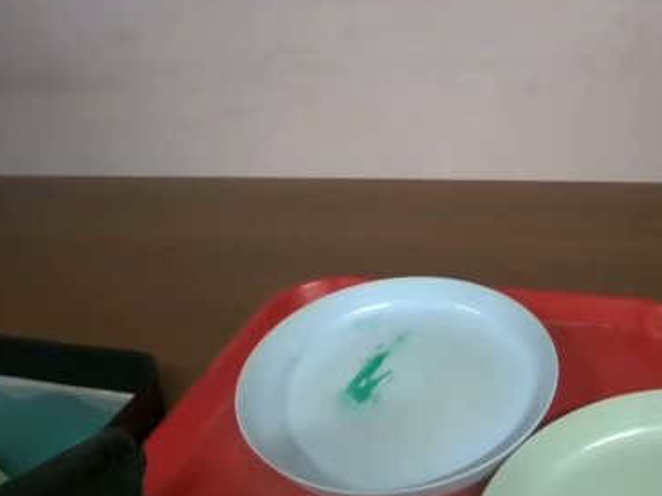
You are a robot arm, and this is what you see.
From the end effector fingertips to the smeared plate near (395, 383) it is 270 mm.
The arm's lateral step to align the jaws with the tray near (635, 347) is 137 mm to the right.
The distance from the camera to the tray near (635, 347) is 371 mm.
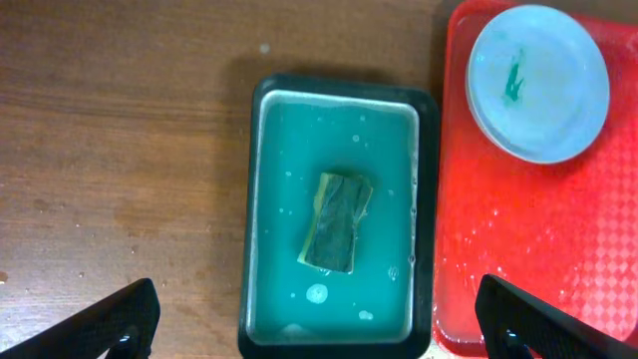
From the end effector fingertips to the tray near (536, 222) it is 390 mm.
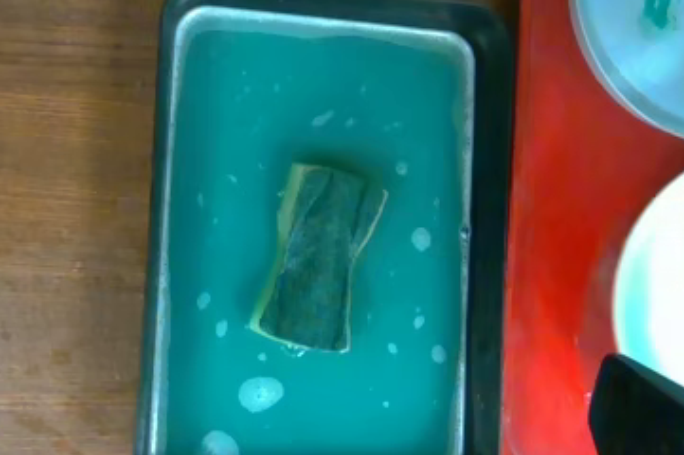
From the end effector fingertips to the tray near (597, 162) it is 343 mm.
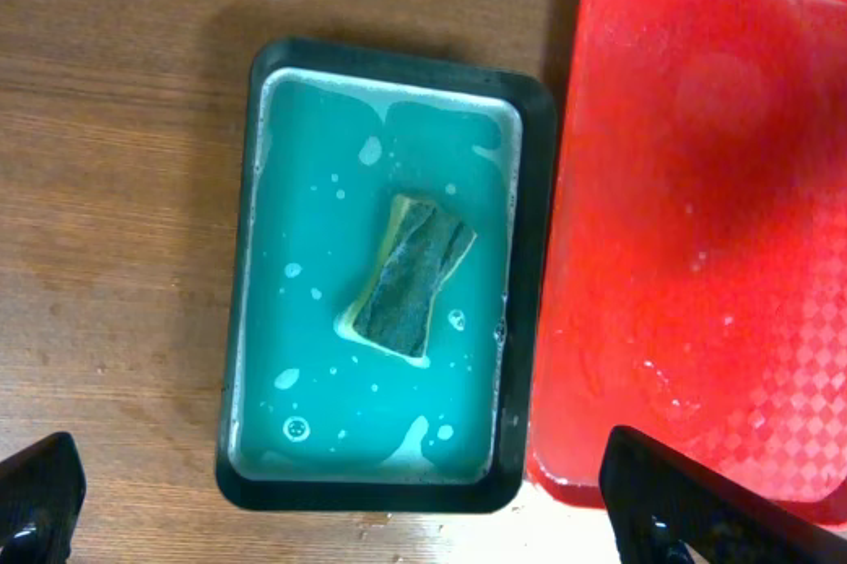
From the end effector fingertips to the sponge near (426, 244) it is 249 mm.
